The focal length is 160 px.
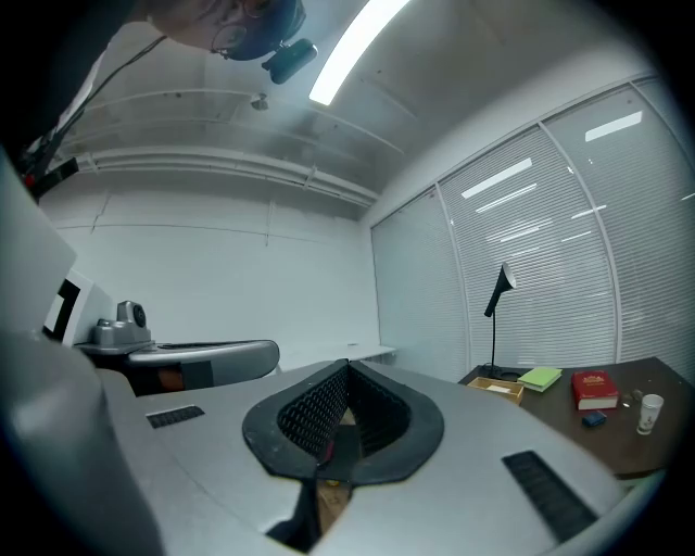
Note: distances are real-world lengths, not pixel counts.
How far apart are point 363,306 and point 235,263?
5.176 ft

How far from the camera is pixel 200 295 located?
133.2cm

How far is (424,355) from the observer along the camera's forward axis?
140.3 centimetres

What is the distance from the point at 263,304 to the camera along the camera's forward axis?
1.596 m

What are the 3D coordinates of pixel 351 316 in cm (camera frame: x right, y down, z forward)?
(4.2, 44.8, 196.2)

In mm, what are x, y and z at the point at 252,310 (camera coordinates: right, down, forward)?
(-984, 313, 1539)

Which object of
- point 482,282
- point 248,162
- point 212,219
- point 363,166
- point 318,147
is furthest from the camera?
point 363,166

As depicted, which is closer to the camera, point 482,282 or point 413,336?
point 482,282

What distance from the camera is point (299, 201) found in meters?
2.037

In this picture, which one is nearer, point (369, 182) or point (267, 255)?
point (267, 255)

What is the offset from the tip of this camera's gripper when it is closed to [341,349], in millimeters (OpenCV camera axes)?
(-61, 703, 1598)

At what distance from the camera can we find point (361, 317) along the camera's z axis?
6.579 feet

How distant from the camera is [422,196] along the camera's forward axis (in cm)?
148.6

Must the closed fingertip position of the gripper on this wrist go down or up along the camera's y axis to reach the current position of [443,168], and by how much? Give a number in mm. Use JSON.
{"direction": "up", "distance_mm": 1106}

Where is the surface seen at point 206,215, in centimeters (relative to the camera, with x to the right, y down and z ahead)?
(-162.9, -74.4, 147.7)

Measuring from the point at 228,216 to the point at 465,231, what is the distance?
2412 millimetres

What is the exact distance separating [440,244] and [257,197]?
2.149 metres

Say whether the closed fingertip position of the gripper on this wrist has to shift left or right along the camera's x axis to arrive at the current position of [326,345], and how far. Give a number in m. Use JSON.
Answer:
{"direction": "left", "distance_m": 0.235}

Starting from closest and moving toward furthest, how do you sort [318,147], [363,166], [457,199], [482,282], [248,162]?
[482,282] → [457,199] → [248,162] → [318,147] → [363,166]

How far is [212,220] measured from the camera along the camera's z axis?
150.1 centimetres

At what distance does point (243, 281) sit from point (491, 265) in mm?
2215

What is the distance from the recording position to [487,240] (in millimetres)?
986

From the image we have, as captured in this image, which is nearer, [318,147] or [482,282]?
[482,282]

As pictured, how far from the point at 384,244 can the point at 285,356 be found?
1685 millimetres

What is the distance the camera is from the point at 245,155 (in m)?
1.251

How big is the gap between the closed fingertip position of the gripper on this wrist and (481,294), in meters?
1.355

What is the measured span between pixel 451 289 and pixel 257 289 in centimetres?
184.9
